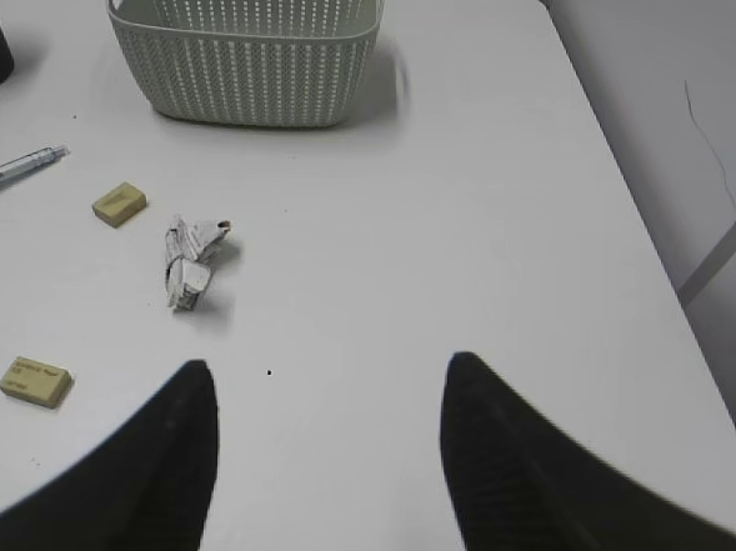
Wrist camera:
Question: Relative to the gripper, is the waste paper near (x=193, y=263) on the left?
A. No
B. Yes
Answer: B

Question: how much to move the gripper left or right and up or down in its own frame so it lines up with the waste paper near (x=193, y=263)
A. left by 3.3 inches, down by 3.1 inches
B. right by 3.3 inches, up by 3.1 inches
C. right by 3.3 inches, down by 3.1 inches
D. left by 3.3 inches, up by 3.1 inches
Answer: A

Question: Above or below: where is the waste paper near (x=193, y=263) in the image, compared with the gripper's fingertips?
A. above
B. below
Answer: A

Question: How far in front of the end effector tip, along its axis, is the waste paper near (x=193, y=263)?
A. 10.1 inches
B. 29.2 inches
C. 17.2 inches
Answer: A

